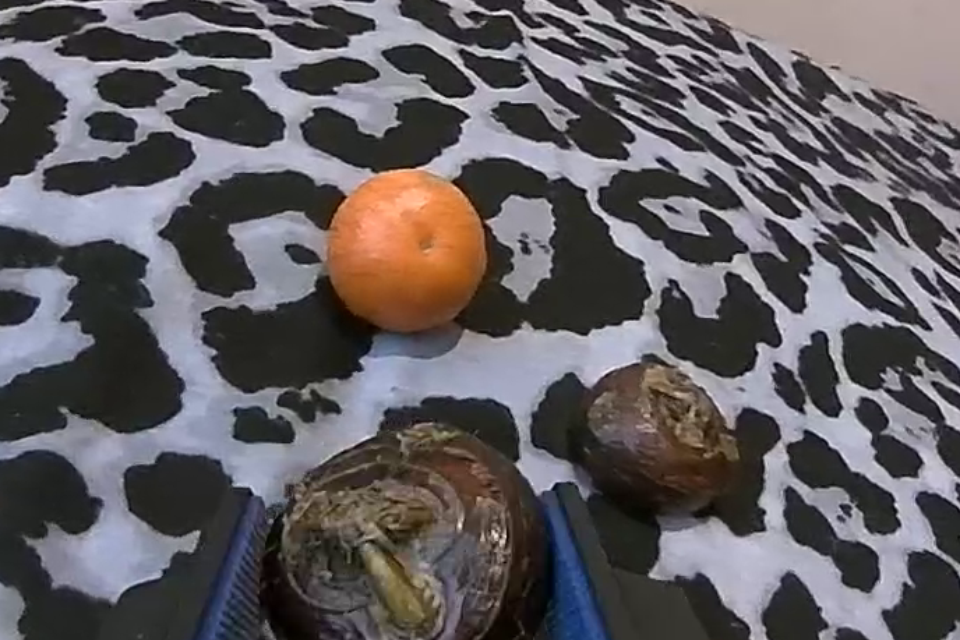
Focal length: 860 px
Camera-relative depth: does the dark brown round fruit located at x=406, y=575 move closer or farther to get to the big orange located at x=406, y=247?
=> farther
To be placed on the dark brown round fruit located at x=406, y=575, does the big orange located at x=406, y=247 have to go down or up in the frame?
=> down
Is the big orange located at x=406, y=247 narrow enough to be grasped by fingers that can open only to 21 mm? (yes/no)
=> no
